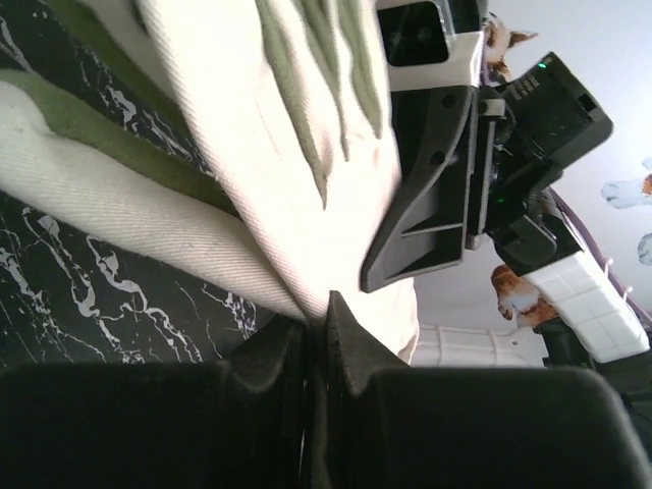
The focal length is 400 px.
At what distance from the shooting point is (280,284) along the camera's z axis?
112 mm

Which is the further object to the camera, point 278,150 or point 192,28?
point 278,150

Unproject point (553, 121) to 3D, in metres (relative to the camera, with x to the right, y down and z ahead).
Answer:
(0.158, -0.085, 0.265)

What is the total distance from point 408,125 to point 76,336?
0.31 m

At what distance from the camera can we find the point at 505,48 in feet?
1.94

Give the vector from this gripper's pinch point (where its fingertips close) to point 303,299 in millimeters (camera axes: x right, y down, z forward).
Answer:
(-4, -4, -34)

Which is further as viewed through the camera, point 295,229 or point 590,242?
point 590,242

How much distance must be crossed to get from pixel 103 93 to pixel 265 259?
1.411 ft

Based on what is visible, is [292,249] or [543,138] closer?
[292,249]

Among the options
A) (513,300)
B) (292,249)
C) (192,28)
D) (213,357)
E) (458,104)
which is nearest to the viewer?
(192,28)

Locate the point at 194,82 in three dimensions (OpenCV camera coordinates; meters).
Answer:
(-0.028, -0.037, 0.089)

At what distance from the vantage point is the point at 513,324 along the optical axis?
0.75m

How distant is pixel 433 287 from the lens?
793 mm

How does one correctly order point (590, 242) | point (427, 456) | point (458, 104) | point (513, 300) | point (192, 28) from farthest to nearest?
point (513, 300)
point (590, 242)
point (458, 104)
point (192, 28)
point (427, 456)

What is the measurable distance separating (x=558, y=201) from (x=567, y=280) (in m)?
0.07

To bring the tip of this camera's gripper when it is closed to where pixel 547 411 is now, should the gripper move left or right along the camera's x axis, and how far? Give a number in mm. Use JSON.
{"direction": "right", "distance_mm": 19}

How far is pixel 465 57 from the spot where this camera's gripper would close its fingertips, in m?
0.16

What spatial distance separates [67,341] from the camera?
0.32 meters

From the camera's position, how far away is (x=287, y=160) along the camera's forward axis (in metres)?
0.12

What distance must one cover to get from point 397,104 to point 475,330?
360 millimetres

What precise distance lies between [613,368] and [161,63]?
51.3 centimetres

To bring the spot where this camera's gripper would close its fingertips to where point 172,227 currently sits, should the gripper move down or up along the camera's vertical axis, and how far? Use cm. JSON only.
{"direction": "up", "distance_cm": 2.4}

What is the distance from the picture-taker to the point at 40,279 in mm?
317

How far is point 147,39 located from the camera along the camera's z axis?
0.08 m

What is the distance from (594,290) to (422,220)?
26.4 cm

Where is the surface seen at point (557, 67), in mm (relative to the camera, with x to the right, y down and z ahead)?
(154, -116, 254)

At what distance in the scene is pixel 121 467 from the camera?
0.096 feet
